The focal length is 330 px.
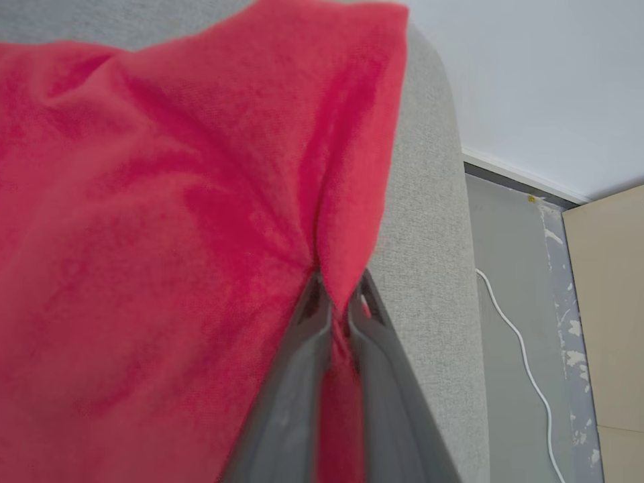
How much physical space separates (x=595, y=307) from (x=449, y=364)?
817 millimetres

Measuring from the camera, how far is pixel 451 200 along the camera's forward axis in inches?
10.88

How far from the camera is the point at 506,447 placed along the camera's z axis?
0.59 metres

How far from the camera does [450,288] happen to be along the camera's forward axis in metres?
0.24

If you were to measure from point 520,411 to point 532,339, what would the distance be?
170 mm

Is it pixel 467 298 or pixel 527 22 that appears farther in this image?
pixel 527 22

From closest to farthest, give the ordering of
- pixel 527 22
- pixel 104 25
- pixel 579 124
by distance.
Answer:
pixel 104 25, pixel 527 22, pixel 579 124

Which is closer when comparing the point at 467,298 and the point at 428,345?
the point at 428,345

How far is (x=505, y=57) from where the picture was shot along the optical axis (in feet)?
1.57

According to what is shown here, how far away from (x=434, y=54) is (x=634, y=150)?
589 millimetres

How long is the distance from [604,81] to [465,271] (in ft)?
1.62

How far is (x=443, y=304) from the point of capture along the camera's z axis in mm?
235

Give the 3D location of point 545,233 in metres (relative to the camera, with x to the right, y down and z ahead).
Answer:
(0.616, -0.026, 0.851)

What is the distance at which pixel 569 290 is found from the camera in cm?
82.2

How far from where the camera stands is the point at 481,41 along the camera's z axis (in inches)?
18.21

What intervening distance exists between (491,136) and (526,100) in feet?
0.31

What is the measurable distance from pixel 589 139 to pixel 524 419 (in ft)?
1.94

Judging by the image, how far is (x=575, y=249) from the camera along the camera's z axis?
0.83 meters

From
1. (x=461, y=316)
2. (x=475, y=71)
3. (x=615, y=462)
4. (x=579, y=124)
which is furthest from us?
(x=615, y=462)

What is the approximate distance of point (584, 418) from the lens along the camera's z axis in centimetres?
69.6

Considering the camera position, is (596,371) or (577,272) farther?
(577,272)

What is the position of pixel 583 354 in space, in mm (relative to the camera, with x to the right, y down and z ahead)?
(683, 293, 766)

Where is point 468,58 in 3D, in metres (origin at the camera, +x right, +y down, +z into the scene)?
(0.219, -0.274, 0.488)
